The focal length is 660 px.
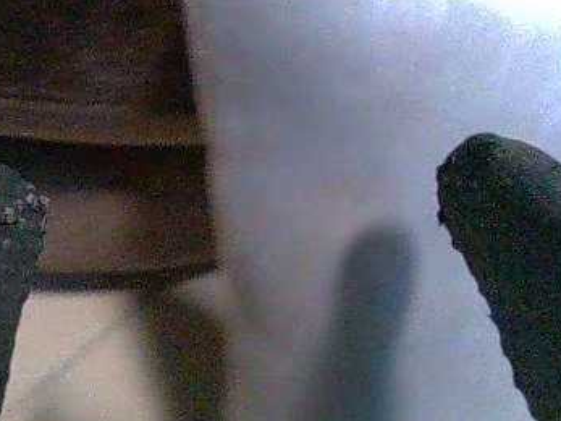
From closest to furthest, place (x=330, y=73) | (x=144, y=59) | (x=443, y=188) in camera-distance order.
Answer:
(x=443, y=188) < (x=330, y=73) < (x=144, y=59)

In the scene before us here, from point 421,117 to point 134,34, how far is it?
3.49 inches

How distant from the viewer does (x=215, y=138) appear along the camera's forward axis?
171mm

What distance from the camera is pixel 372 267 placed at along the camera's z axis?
0.150 meters

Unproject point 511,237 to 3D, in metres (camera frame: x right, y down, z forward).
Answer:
(0.030, 0.003, 0.092)

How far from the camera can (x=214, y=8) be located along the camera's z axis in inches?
5.97

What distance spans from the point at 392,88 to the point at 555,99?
0.110 feet

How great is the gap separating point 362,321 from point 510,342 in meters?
0.062

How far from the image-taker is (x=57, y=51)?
190 mm

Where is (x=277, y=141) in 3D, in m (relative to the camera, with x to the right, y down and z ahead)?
(-0.001, -0.016, 0.156)

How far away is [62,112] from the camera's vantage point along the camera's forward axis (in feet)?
0.717

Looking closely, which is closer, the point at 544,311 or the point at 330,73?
the point at 544,311

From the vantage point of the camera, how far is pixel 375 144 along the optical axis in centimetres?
14.5

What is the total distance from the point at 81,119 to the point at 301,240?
0.106 meters

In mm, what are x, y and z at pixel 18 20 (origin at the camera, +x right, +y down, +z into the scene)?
(-76, -55, 178)

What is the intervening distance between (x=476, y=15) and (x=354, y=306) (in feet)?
0.225

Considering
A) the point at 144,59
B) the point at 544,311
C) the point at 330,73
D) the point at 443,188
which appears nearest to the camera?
the point at 544,311

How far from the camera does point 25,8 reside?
0.175 m

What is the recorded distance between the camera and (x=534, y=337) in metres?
0.087

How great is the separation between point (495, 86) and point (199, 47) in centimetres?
6.9

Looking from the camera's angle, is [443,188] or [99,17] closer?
[443,188]

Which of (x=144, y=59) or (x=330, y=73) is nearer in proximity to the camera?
(x=330, y=73)

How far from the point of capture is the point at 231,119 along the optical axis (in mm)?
162
